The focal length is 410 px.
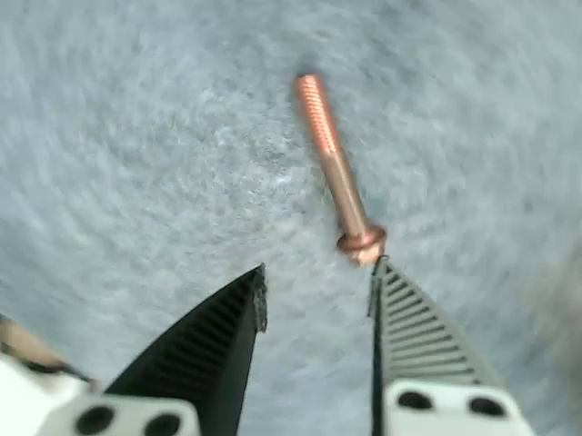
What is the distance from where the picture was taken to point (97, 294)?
198 mm

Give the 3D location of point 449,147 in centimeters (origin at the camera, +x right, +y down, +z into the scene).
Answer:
(5.7, -2.5, 14.9)

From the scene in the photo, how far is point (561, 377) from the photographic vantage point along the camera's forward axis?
0.193m

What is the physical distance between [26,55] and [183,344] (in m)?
0.126

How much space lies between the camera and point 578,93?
13.7 centimetres

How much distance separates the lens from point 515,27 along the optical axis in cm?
13.0

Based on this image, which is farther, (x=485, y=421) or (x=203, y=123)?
(x=203, y=123)

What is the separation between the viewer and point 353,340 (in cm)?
19.5

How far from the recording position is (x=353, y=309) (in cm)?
18.7

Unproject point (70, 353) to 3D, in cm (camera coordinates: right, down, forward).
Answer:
(-11.7, 7.2, 21.8)

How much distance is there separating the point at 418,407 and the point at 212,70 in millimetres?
122

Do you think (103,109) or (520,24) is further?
(103,109)

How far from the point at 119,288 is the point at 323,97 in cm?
13.0

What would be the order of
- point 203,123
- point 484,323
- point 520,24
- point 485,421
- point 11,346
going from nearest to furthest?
point 485,421, point 520,24, point 203,123, point 484,323, point 11,346

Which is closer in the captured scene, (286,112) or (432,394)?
(432,394)

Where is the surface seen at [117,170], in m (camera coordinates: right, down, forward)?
(-0.070, -0.019, 0.166)

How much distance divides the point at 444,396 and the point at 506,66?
111 mm

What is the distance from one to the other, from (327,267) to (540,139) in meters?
0.093

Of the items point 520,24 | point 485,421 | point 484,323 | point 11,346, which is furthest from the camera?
point 11,346

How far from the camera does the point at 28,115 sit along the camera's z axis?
0.524ft

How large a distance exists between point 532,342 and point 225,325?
0.152 m

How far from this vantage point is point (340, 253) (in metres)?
0.174

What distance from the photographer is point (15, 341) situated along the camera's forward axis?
0.219 metres
